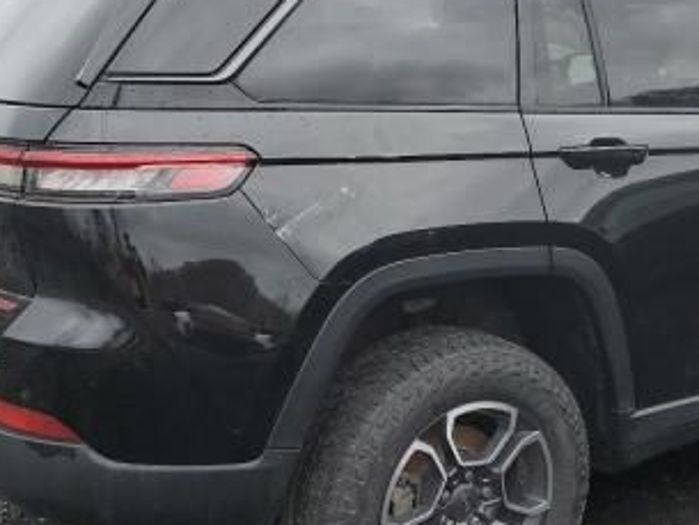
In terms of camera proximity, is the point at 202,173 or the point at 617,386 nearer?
the point at 202,173

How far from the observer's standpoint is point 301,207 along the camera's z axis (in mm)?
2323

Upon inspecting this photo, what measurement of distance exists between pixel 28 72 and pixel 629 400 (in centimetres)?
166

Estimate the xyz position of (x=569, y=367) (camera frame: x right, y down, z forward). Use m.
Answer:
(0.58, 0.28, 2.85)

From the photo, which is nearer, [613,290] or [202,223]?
[202,223]

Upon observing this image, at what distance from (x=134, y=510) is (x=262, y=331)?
466 millimetres

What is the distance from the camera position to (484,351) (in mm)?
2582

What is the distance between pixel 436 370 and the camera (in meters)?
2.52

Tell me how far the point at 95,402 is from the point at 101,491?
0.20 meters

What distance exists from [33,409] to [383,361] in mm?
753

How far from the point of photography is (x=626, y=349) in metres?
2.77

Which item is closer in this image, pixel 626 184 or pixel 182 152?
pixel 182 152

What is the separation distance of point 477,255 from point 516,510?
2.22 ft

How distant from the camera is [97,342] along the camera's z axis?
227 centimetres

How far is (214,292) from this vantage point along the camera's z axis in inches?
89.0

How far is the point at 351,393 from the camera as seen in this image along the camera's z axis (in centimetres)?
249

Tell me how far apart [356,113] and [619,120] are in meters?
0.74

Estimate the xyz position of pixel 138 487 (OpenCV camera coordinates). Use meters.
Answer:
(-0.43, 0.47, 2.35)

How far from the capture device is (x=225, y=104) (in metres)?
2.33

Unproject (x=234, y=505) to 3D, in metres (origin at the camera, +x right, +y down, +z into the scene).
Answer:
(-0.24, 0.52, 2.39)

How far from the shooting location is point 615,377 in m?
2.77
